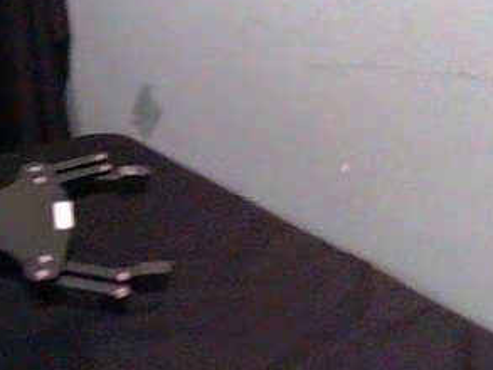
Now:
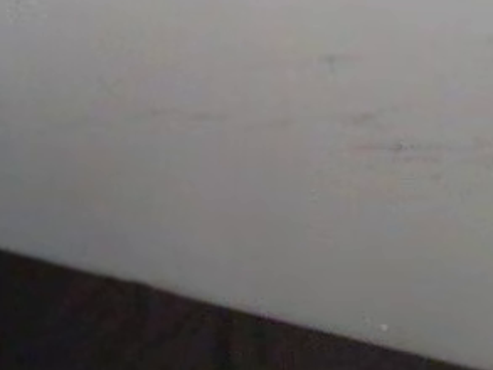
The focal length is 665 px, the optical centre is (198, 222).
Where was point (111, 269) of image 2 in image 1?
[330, 233]
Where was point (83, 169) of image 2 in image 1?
[341, 115]
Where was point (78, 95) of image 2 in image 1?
[370, 30]
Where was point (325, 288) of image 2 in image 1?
out of view
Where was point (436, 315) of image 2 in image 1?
out of view
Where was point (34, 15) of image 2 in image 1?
out of view
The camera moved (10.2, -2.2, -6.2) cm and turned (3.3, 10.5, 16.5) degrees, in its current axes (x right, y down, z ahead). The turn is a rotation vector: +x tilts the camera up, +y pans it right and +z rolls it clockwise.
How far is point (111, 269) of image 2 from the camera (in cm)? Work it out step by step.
Same point in image 1: (330, 233)
Lens distortion: small
With the camera's turn undone = (330, 233) rotated by (-3.3, -10.5, -16.5) degrees = (211, 250)
Parallax in x = 211 - 111 = 100 px
Pixels from centre = 211 - 198 = 13 px
Depth = (focal length · move right - pixels from centre · move ahead) / parallax = (665 · 10.2 - 13 · (-6.2)) / 100 = (6783 - (-80.6)) / 100 = 6863.6 / 100 = 68.6 cm
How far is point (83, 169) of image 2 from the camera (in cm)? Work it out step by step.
Same point in image 1: (341, 115)
Lens distortion: small
With the camera's turn undone = (341, 115) rotated by (-3.3, -10.5, -16.5) degrees = (188, 137)
Parallax in x = 188 - 83 = 105 px
Pixels from centre = 188 - 198 = -10 px
Depth = (focal length · move right - pixels from centre · move ahead) / parallax = (665 · 10.2 - (-10) · (-6.2)) / 105 = (6783 - 62) / 105 = 6721 / 105 = 64.0 cm
